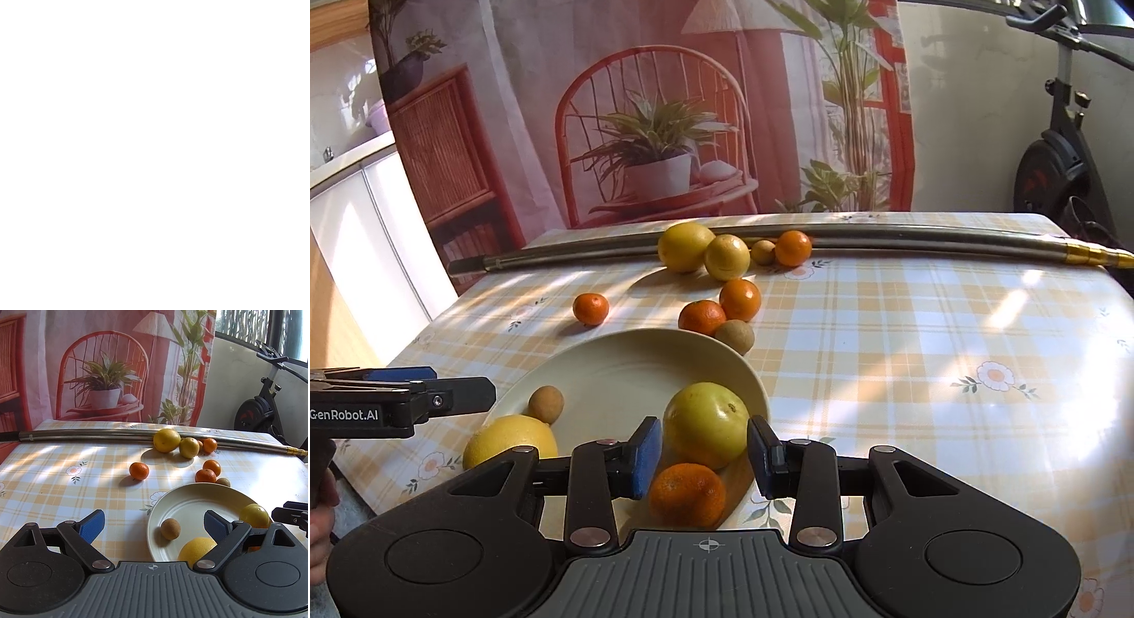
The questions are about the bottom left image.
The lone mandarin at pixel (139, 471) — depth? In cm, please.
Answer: 29 centimeters.
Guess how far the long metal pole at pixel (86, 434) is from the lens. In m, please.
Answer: 0.40 meters.
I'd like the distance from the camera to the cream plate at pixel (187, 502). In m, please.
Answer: 0.26 meters.
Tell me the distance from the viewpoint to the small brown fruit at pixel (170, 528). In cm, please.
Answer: 20 centimeters.
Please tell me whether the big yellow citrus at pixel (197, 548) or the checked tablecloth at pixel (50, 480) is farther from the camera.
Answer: The checked tablecloth.
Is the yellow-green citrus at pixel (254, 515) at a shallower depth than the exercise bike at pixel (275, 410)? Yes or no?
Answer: Yes.
